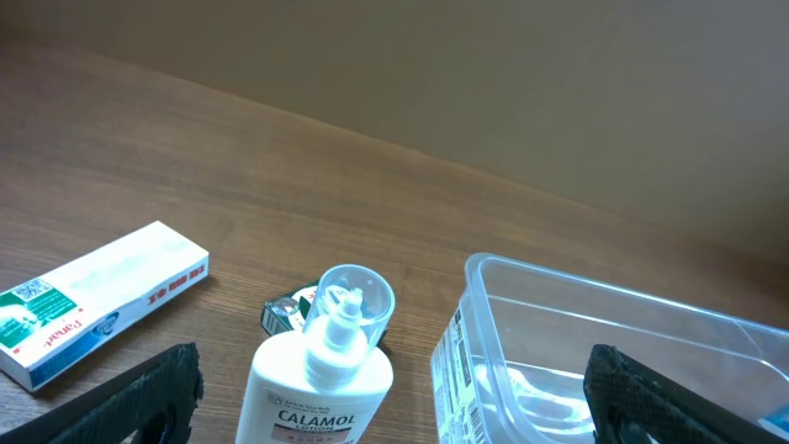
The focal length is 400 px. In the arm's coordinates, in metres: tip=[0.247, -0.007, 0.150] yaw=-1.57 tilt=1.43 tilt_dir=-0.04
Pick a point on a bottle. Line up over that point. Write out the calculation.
Bottle: at (318, 382)
Spot straight below the gripper: below the image
Offset right in the image ≈ -0.009 m
Offset up in the image ≈ 0.033 m
Image right, in the arm's axes = (cos(yaw), sin(yaw)) = (cos(-1.57), sin(-1.57)) = (0.001, -1.000)
Image up, in the arm's axes = (-sin(yaw), cos(yaw)) = (1.000, 0.001)
Move = offset right × image right + offset up × image up = -0.009 × (0.001, -1.000) + 0.033 × (1.000, 0.001) = (0.033, 0.009) m
Goal = tip + move = (0.247, -0.007) + (0.033, 0.009) = (0.280, 0.002) m
Distance to move = √(0.033² + 0.009²) = 0.034 m
Lined up already (within 0.02 m)? 0.034 ≥ 0.02, so no
